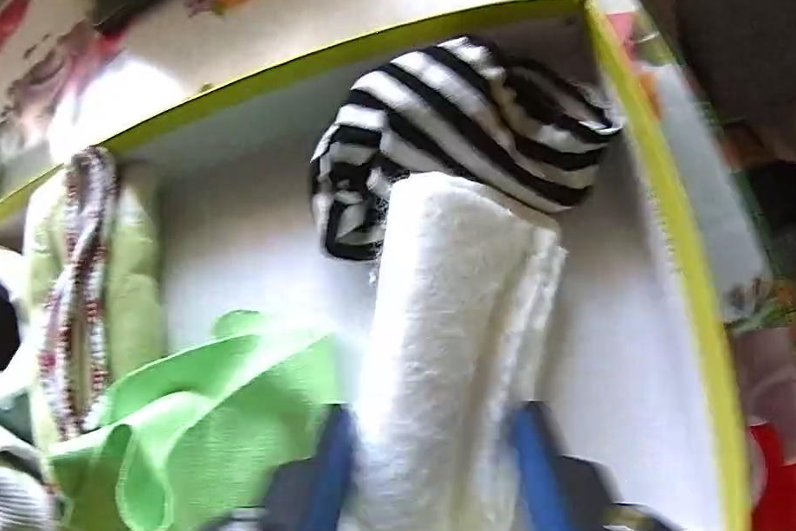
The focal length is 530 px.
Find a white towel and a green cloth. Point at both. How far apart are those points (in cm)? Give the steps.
White towel: at (472, 264), depth ≈ 12.0 cm
Green cloth: at (188, 443), depth ≈ 12.4 cm
Offset in the image plane ≈ 8.6 cm
Depth offset = 12.4 - 12.0 = 0.4 cm
Distance = √(offset in the image plane² + depth offset²) = √(8.6² + 0.4²) = 8.6 cm
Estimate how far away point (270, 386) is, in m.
0.135
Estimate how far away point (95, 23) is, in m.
0.224
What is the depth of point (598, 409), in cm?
13.0
